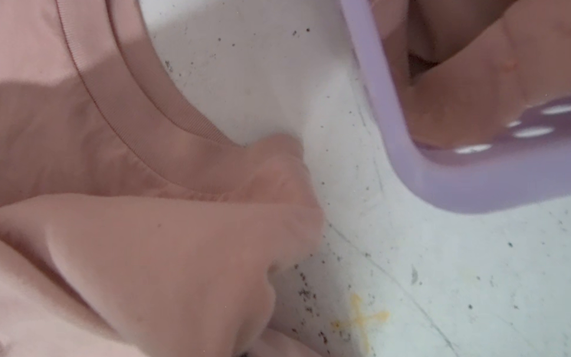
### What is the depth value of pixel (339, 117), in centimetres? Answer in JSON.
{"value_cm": 18.5}

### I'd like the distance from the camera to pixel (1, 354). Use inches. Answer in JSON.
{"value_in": 7.2}

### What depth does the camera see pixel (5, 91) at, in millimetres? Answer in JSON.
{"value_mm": 180}

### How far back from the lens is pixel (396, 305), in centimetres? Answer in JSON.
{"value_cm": 20.0}

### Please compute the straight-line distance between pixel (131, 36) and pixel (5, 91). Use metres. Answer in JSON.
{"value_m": 0.073}

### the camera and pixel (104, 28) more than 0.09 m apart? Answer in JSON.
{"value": true}

